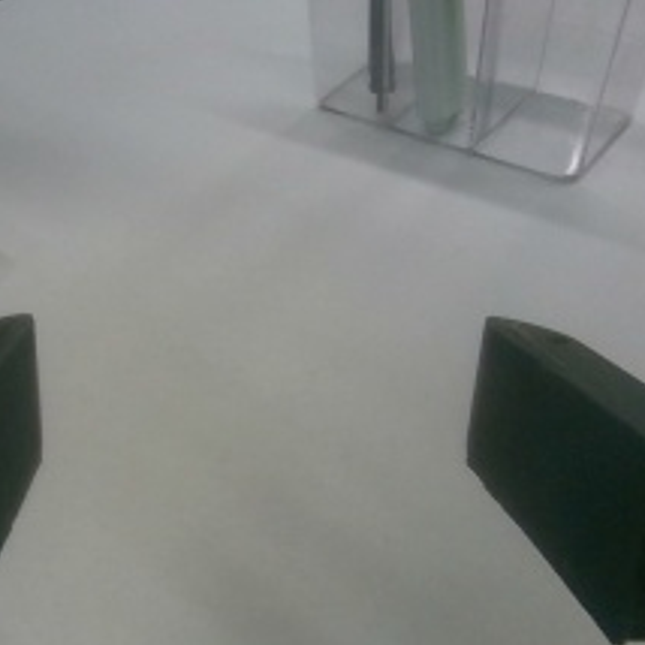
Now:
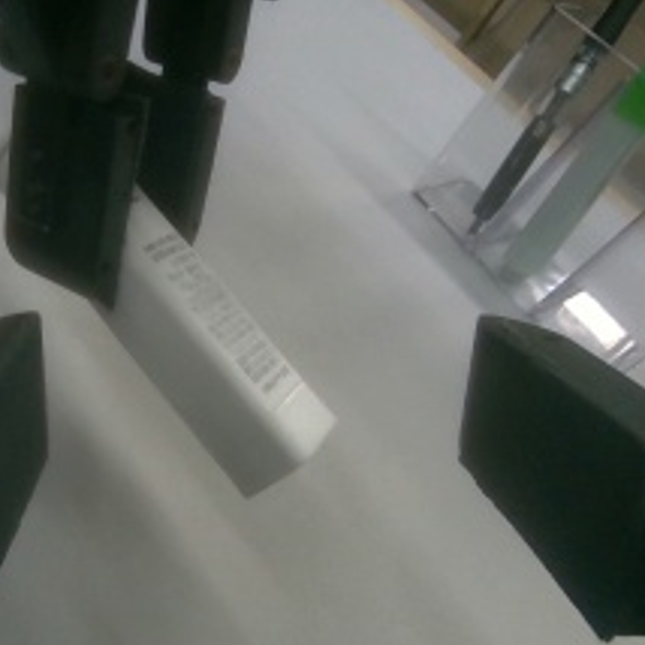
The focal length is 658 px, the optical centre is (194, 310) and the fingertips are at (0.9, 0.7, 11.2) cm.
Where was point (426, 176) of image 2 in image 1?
[320, 77]
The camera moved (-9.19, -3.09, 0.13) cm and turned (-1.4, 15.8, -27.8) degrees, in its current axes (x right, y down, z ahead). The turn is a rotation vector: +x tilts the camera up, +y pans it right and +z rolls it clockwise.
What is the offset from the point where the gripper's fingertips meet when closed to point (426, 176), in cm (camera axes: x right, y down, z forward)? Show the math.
Match in image 1: (320, 77)
Lens distortion: small
With the camera's turn undone = (320, 77) rotated by (1.4, -15.8, 27.8) degrees = (239, 109)
Parallax in x = 239 - 426 = -187 px
Pixels from centre = 239 - 194 = 45 px
Depth = (focal length · move right - pixels from centre · move ahead) / parallax = (658 · (-9.19) - 45 · 0.13) / (-187) = (-6047.02 - 5.85) / (-187) = -6052.87 / (-187) = 32.4 cm
Right of the camera = (x - centre x) · depth / focal length = (426 - 194) · 32.4 / 658 = 11.4 cm
Down from the camera = (y - centre y) · depth / focal length = (176 - 310) · 32.4 / 658 = -6.6 cm
Offset = (right, down, depth) - fingertips = (11.4, -6.6, 32.4) - (0.9, 0.7, 11.2) = (10.5, -7.3, 21.2) cm
Would the fingertips close on that exact spot? no
